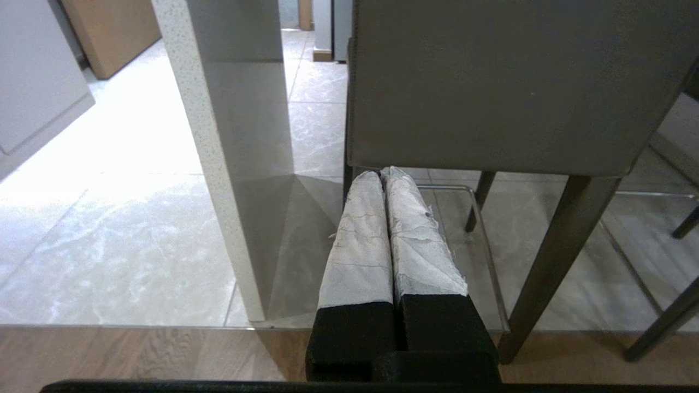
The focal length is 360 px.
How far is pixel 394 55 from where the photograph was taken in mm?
369

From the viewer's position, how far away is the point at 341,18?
195.8 centimetres

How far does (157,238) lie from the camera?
1046 millimetres

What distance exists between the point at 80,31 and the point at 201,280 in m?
1.628

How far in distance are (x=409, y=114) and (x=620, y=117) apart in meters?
0.245

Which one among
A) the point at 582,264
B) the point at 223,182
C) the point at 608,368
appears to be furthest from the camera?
the point at 582,264

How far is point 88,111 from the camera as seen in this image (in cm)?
162.0

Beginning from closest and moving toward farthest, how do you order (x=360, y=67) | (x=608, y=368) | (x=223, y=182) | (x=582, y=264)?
(x=360, y=67) < (x=223, y=182) < (x=608, y=368) < (x=582, y=264)

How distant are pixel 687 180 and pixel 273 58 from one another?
157.3 cm

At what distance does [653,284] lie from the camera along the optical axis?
97.6cm

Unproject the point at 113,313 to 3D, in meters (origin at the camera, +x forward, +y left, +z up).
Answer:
(0.865, 0.577, -0.273)

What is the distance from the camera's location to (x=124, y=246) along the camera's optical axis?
3.349 ft

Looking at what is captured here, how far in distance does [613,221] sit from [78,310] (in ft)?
5.181

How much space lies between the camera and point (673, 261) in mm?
1042

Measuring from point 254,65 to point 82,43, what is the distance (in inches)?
66.69

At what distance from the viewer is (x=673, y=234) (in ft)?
3.660

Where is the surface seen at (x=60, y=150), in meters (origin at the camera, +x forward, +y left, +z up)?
(1.371, 1.122, 0.200)

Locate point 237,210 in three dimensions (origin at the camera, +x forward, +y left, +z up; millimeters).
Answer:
(612, 193, -15)

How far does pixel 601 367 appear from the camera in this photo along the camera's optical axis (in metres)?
0.801

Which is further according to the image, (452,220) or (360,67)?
(452,220)

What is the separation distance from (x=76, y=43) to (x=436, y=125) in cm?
219.7

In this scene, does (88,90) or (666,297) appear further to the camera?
(88,90)
